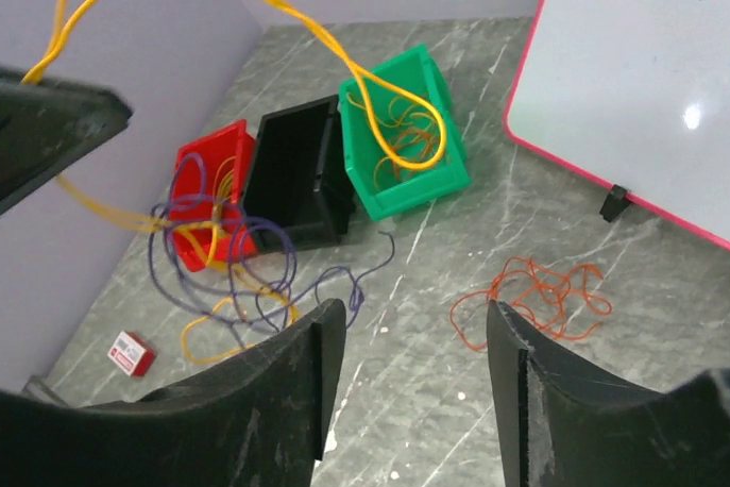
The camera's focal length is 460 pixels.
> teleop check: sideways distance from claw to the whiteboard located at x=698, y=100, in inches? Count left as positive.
-8.6
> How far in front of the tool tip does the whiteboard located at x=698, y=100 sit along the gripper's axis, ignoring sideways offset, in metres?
0.250
